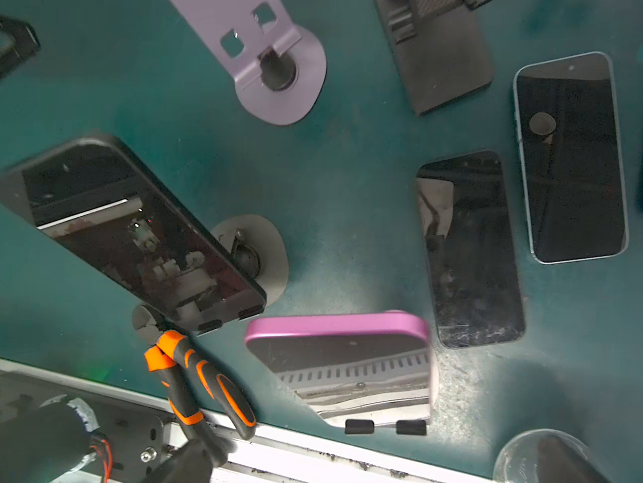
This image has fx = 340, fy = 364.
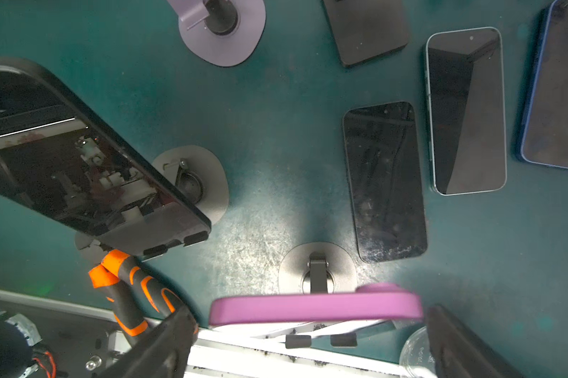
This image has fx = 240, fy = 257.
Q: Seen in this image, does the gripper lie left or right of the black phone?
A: left
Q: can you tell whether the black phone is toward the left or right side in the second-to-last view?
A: left
